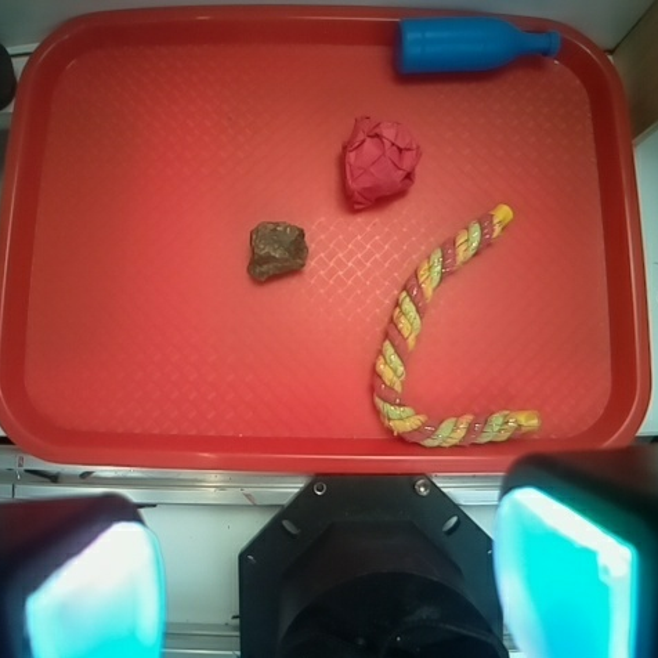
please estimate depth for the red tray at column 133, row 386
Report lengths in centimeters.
28.5cm
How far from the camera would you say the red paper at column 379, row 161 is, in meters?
0.260m
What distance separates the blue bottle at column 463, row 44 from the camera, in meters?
0.286m
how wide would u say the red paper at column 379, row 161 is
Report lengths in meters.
0.044m
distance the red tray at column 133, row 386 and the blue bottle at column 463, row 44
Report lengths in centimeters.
30.6cm
